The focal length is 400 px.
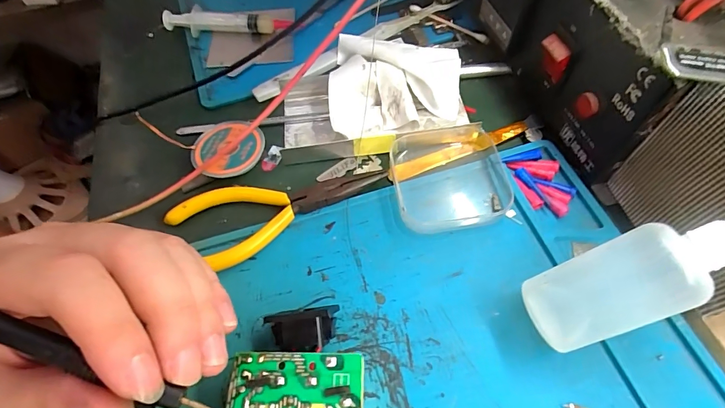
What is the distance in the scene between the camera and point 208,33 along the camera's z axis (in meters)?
0.33

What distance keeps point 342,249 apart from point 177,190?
0.11 metres

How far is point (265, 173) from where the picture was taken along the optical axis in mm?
256

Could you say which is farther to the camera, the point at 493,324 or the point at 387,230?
the point at 387,230

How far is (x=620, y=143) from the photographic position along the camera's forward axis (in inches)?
7.88

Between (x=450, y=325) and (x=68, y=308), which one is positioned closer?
(x=68, y=308)

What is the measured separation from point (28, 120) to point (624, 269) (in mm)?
1483

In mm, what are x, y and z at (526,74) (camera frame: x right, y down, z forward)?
(107, -85, 259)

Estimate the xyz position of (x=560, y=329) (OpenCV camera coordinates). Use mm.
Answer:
(88, 55, 175)

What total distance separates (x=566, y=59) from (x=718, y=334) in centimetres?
15.5

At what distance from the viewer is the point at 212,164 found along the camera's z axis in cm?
24.2

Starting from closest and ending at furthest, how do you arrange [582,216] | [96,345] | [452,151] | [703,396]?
[96,345]
[703,396]
[582,216]
[452,151]

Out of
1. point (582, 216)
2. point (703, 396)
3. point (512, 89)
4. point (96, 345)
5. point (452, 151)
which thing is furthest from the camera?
point (512, 89)

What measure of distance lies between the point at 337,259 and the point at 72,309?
0.408 feet

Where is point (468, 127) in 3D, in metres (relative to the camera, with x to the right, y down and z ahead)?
(0.065, -0.047, 0.243)

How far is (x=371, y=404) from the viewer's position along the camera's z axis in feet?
0.60

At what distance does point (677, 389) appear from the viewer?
0.18 meters

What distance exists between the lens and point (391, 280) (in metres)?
0.21

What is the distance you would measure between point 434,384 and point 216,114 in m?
0.23

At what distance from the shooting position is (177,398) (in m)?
0.13

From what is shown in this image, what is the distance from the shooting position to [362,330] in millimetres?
199

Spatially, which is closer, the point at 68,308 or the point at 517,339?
the point at 68,308

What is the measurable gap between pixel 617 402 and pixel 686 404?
0.095 feet
